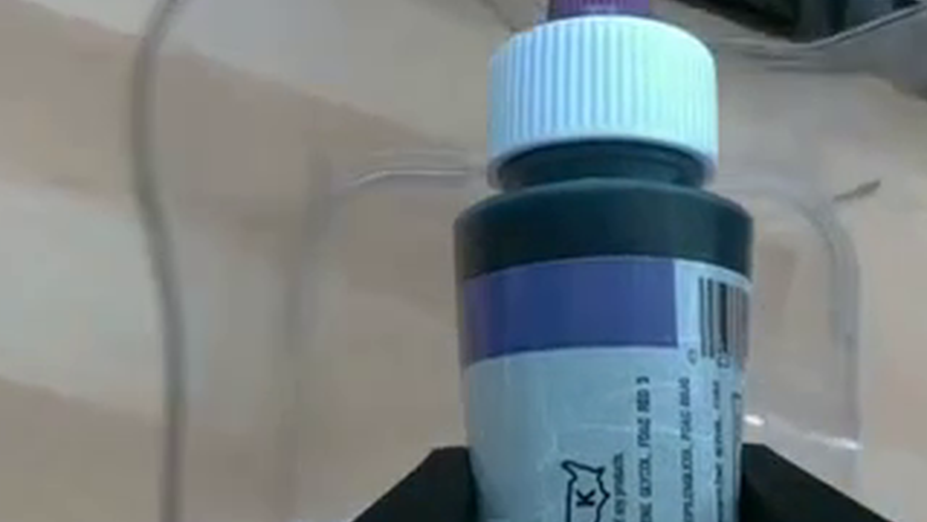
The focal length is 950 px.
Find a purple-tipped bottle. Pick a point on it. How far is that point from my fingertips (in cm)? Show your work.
Where the fingertips would meet: at (617, 501), depth ≈ 10.9 cm
Purple-tipped bottle: at (592, 448), depth ≈ 8.9 cm
Ahead = object depth − fingertip depth = 8.9 − 10.9 = -2.0 cm
Right of the fingertips ≈ -0.4 cm
Down from the fingertips ≈ -0.8 cm
Distance = √(ahead² + right² + down²) = √((-2.0)² + (-0.4)² + (-0.8)²) = 2.2 cm
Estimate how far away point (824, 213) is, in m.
0.253
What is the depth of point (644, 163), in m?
0.098
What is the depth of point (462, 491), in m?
0.092
